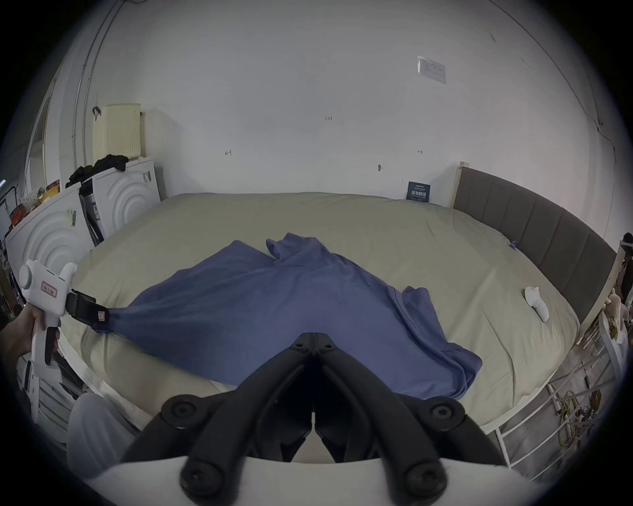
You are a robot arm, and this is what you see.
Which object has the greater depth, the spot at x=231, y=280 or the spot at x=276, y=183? the spot at x=276, y=183
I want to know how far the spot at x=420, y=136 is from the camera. roughly 93.4 cm
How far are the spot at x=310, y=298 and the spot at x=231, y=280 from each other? roughly 17.5 cm
